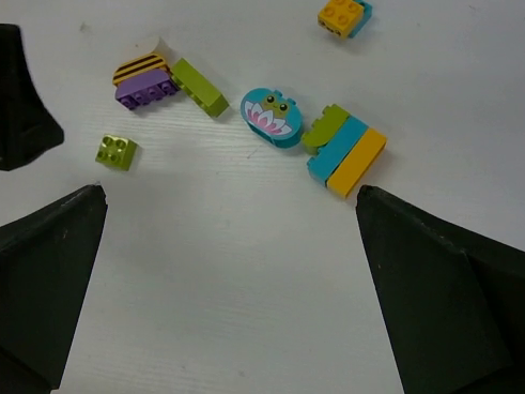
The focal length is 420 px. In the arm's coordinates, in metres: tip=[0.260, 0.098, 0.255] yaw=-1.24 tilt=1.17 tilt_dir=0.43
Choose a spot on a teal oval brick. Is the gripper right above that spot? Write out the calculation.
Teal oval brick: pixel (272, 117)
Going straight down, the gripper lands at: (297, 240)
Error right in the picture: about -0.015 m
Error up in the picture: about 0.110 m
Picture right, in the arm's axes = (cos(yaw), sin(yaw)) = (cos(-1.24), sin(-1.24)) = (0.325, -0.946)
Picture up, in the arm's axes = (-sin(yaw), cos(yaw)) = (0.946, 0.325)
Move = error right * picture right + error up * picture up = -0.015 * (0.325, -0.946) + 0.110 * (0.946, 0.325) = (0.099, 0.050) m
New position = tip + move = (0.260, 0.098) + (0.099, 0.050) = (0.359, 0.148) m
Length of the move = sqrt(0.099^2 + 0.050^2) = 0.111 m
Lined up (within 0.02 m)? 0.111 >= 0.02, so no
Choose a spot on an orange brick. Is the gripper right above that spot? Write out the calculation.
Orange brick: pixel (344, 13)
Going straight down, the gripper lands at: (297, 240)
Error right in the picture: about 0.059 m
Error up in the picture: about 0.206 m
Picture right, in the arm's axes = (cos(yaw), sin(yaw)) = (cos(-1.24), sin(-1.24)) = (0.325, -0.946)
Picture up, in the arm's axes = (-sin(yaw), cos(yaw)) = (0.946, 0.325)
Move = error right * picture right + error up * picture up = 0.059 * (0.325, -0.946) + 0.206 * (0.946, 0.325) = (0.214, 0.011) m
New position = tip + move = (0.260, 0.098) + (0.214, 0.011) = (0.474, 0.109) m
Length of the move = sqrt(0.214^2 + 0.011^2) = 0.214 m
Lined up (within 0.02 m)? 0.214 >= 0.02, so no
